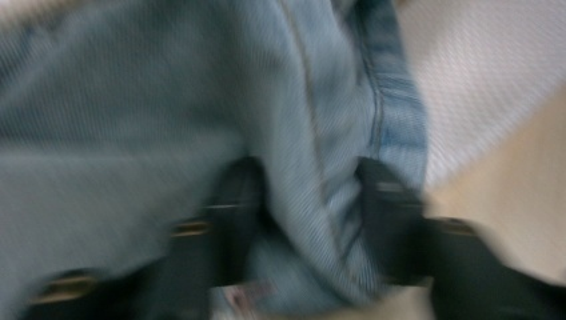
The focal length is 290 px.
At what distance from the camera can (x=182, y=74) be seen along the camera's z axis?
112 millimetres

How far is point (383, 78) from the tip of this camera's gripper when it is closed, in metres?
0.060

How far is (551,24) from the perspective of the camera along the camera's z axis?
15.4cm

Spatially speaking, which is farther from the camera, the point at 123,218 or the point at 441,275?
the point at 123,218

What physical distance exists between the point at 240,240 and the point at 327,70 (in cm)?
6.0

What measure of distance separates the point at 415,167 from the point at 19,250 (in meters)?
0.145

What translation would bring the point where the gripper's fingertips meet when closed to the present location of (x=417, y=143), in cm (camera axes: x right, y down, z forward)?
(4.5, -1.4, 0.5)

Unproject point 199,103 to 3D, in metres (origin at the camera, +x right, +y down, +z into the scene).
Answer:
(-0.033, -0.022, 0.113)

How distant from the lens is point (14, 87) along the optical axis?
11.3 centimetres

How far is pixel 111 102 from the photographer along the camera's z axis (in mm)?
119

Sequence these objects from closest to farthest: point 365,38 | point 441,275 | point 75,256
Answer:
point 441,275 → point 75,256 → point 365,38

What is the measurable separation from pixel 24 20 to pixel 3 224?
0.079 metres

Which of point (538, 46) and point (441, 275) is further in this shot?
point (538, 46)

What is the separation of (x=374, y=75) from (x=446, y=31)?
0.189 feet

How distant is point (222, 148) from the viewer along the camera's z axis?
0.363 ft

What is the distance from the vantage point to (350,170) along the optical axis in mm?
97

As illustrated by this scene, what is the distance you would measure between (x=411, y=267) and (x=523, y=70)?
13.3cm

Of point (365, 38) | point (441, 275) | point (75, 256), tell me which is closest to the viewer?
point (441, 275)

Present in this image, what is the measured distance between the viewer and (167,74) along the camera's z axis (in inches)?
4.48

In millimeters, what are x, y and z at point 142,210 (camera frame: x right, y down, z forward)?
(-50, 18, 103)

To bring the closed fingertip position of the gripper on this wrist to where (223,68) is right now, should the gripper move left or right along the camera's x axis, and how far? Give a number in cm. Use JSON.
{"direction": "left", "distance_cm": 3.1}

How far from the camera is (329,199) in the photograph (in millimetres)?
90

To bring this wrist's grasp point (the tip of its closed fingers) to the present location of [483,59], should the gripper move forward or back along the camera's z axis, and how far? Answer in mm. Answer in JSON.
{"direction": "forward", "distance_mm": 34}

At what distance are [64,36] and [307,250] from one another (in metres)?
0.122

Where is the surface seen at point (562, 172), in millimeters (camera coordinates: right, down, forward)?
(120, 5, 124)

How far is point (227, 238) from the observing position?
0.238 feet

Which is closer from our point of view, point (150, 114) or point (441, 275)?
point (441, 275)
